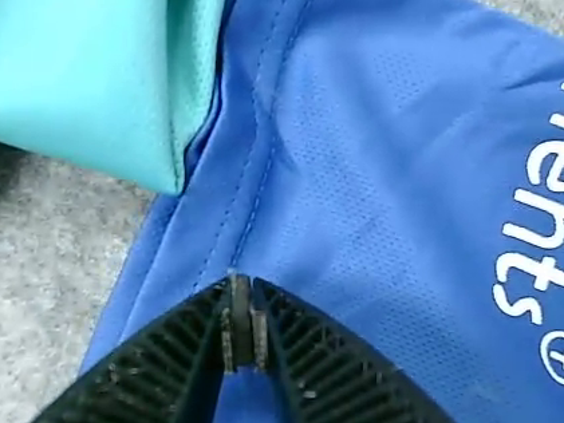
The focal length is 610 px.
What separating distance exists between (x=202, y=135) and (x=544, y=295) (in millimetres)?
83

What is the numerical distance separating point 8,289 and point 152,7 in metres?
0.073

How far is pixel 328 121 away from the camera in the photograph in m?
0.138

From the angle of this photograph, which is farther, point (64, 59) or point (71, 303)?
point (71, 303)

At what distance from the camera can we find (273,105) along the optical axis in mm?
138

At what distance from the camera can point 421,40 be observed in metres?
0.140

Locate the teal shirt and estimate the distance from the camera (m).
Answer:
[35,12], 0.115 m

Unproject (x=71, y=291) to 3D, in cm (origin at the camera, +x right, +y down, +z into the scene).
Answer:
(-4.8, 1.8, 14.0)

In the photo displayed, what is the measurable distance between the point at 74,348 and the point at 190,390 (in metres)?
0.054

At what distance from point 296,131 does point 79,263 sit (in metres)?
0.059

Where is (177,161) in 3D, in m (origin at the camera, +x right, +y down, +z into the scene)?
(-0.022, -0.011, 0.129)

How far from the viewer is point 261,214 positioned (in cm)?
13.7

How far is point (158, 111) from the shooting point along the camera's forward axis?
0.120 meters

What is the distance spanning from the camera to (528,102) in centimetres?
13.9

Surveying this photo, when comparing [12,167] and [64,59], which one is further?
[12,167]

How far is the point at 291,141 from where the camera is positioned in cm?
13.8

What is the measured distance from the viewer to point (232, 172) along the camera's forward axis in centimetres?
13.6
